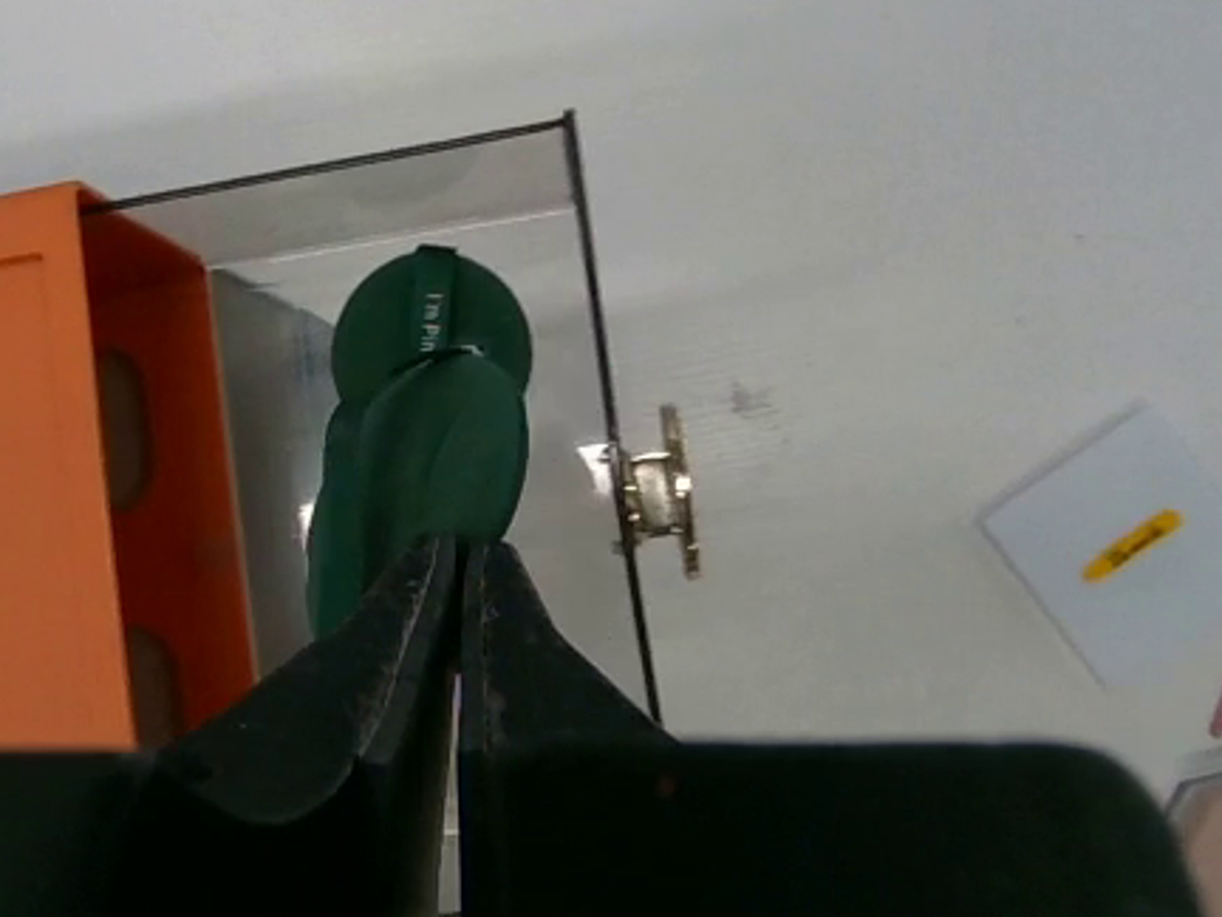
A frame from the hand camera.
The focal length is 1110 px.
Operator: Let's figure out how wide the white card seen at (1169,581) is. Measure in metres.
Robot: 0.076m wide.
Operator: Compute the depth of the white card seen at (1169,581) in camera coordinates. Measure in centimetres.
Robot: Roughly 40.1cm from the viewpoint.
